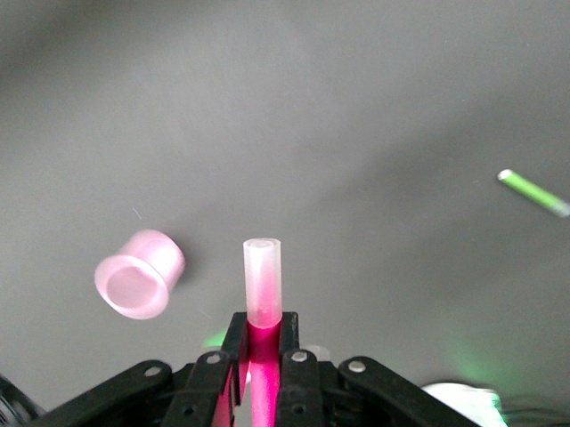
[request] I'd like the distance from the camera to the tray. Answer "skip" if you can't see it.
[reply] skip
[request] In this picture, how far from the camera is the spot at (480,38)?
[reply] 45.1 cm
[request] Can you see whether the spot at (52,20) or the spot at (362,362) is farther from the camera?
[reply] The spot at (52,20)
